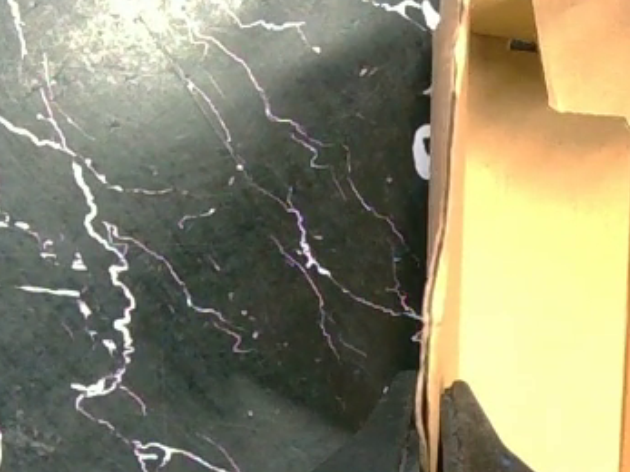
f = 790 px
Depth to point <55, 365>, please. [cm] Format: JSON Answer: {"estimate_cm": 27.6}
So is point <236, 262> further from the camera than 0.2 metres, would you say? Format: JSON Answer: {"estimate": true}
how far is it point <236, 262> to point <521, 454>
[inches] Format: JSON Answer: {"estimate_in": 5.1}
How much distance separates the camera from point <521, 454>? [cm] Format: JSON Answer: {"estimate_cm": 29.1}
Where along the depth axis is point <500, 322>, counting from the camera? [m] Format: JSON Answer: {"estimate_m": 0.282}
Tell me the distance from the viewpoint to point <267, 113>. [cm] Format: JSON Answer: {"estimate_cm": 27.7}
